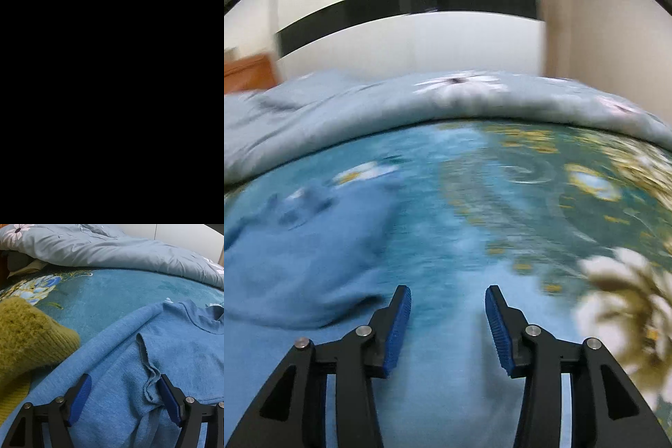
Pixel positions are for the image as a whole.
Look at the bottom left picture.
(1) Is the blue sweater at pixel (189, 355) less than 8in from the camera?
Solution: yes
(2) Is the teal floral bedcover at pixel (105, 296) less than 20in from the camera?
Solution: yes
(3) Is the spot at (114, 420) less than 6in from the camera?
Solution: yes
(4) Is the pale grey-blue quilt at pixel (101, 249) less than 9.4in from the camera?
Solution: no
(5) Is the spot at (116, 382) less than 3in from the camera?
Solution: no
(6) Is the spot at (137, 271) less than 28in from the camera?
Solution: yes
